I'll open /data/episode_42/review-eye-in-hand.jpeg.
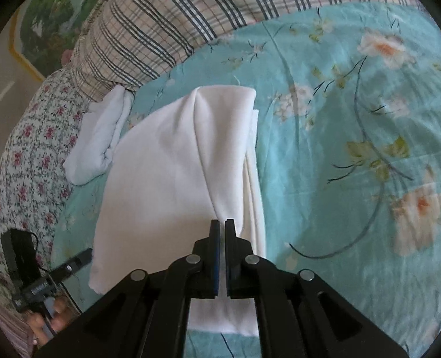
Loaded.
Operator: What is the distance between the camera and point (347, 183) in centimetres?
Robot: 12.5
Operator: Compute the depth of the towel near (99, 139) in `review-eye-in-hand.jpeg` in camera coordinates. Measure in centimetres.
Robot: 45.3
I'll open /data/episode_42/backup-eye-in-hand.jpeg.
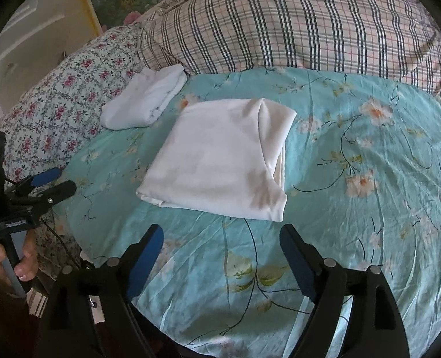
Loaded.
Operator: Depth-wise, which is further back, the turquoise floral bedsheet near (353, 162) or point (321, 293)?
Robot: turquoise floral bedsheet near (353, 162)
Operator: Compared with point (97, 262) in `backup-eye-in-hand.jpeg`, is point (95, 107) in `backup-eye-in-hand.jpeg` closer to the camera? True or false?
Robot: False
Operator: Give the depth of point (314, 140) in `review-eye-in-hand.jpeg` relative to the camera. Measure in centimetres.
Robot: 17.3
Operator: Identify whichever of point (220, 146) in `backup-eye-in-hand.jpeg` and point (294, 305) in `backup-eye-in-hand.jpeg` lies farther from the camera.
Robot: point (220, 146) in `backup-eye-in-hand.jpeg`
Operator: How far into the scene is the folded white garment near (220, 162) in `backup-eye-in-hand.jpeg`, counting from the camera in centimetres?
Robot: 28.7
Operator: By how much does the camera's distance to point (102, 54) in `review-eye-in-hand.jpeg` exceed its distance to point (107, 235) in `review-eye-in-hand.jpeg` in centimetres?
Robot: 18.1
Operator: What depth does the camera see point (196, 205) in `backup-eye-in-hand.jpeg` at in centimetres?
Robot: 26.2
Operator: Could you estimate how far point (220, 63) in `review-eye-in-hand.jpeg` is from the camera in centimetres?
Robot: 31.1
